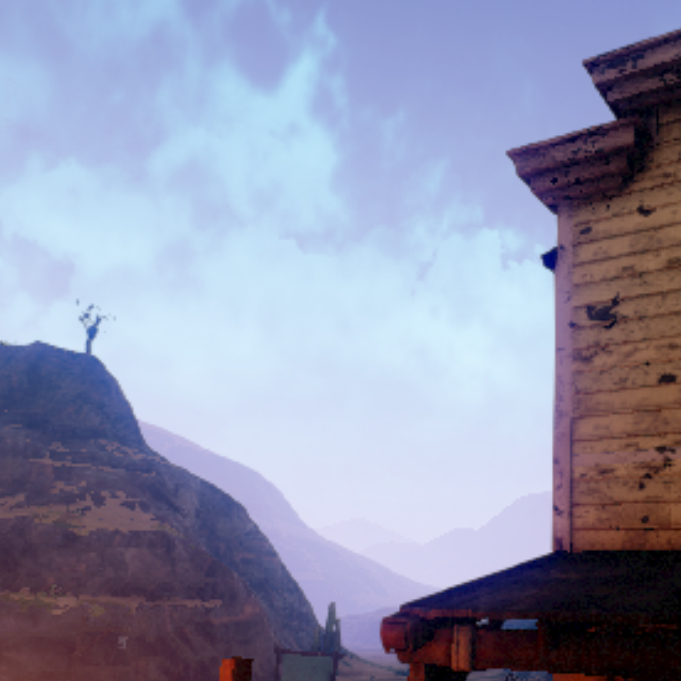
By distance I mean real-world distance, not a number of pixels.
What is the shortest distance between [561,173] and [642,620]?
4841mm

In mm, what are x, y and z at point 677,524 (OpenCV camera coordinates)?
(2697, 1476, 5881)

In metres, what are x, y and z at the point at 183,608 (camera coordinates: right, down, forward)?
(-6.29, 11.47, 35.48)

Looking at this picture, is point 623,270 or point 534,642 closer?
point 534,642

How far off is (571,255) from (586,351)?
993 mm

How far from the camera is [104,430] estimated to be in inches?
2254

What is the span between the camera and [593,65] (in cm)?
744

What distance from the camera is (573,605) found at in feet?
13.5

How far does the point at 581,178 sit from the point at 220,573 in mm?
35914

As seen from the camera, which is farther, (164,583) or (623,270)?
(164,583)

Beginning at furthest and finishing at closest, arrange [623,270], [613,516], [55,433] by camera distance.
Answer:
[55,433] > [623,270] > [613,516]

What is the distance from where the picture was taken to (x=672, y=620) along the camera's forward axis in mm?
3643

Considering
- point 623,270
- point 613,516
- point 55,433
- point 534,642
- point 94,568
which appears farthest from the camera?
point 55,433

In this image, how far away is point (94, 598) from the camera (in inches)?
1379

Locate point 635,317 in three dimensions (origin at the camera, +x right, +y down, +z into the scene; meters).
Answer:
(2.64, -0.21, 6.68)

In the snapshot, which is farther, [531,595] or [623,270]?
[623,270]

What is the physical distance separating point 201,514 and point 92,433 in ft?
29.1

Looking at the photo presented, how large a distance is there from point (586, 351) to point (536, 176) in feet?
6.21

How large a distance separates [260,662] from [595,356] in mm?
34024

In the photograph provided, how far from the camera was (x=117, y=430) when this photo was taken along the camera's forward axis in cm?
5886

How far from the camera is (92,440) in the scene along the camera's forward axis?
5497 centimetres

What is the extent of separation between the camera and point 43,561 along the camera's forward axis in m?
36.5

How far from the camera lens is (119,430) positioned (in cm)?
5953
